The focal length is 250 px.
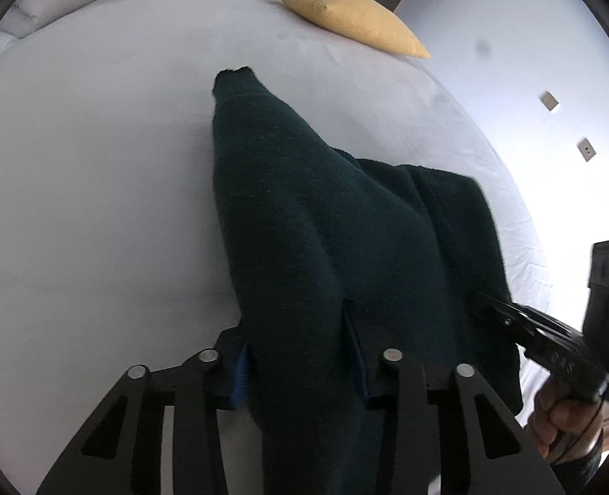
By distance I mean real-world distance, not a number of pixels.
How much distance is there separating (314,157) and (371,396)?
0.402 feet

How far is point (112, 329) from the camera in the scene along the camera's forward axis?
10.2 centimetres

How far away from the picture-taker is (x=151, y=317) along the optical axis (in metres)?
0.114

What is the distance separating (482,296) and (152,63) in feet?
1.430

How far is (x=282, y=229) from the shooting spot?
0.108 metres

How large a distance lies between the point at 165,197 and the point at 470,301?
265 mm

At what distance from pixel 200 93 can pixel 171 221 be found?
146mm

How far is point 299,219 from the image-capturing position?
0.379 feet

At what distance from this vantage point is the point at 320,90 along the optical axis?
0.875 ft

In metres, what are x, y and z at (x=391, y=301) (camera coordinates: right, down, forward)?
(0.057, 0.035, 0.153)

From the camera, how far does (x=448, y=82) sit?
22.67 inches

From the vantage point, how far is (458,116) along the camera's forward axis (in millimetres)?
458

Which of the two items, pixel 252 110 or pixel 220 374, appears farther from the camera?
pixel 252 110

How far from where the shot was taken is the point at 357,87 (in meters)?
0.309

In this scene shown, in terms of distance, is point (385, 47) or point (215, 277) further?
point (385, 47)

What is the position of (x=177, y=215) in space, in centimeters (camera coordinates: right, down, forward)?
(-8.1, -2.0, 14.4)

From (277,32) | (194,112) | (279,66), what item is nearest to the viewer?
(194,112)

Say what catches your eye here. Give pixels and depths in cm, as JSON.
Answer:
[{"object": "dark-green knit garment", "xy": [307, 225], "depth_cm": 11.8}]
